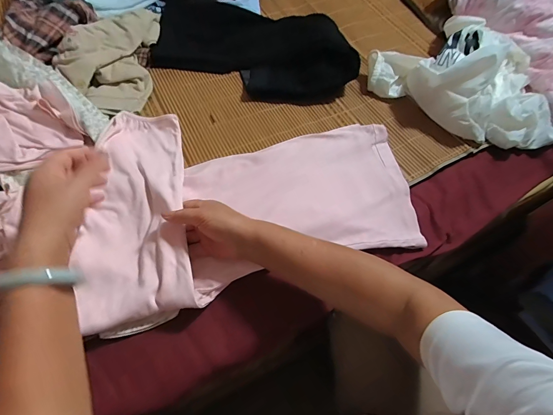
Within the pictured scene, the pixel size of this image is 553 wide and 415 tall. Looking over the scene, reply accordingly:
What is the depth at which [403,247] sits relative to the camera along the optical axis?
499 mm

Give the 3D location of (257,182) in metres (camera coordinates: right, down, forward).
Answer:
(-0.032, -0.042, 0.539)

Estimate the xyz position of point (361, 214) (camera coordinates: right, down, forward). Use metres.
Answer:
(0.145, 0.012, 0.519)

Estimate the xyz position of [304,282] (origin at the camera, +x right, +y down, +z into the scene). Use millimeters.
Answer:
(37, 98, 406)

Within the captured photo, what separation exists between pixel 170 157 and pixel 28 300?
325 millimetres

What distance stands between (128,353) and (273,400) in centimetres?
44.7

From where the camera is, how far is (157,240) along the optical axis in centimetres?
45.8

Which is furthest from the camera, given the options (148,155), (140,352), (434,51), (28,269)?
(434,51)

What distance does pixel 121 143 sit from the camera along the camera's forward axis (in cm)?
57.5

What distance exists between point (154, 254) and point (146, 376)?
0.156m

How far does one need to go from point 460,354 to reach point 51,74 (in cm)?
77.0

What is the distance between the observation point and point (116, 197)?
1.671 feet

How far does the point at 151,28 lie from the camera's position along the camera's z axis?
0.737 m

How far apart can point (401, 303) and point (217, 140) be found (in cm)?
45.0

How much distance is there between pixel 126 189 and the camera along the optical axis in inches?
20.26

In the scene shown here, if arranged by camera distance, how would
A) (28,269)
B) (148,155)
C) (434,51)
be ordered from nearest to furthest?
1. (28,269)
2. (148,155)
3. (434,51)

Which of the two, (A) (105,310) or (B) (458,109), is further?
(B) (458,109)

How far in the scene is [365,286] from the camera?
1.221ft

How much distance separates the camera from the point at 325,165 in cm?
57.9

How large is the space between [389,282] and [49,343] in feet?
1.134

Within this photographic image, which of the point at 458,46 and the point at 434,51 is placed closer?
the point at 458,46

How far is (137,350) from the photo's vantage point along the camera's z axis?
412 mm

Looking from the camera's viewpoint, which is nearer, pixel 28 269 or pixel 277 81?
pixel 28 269
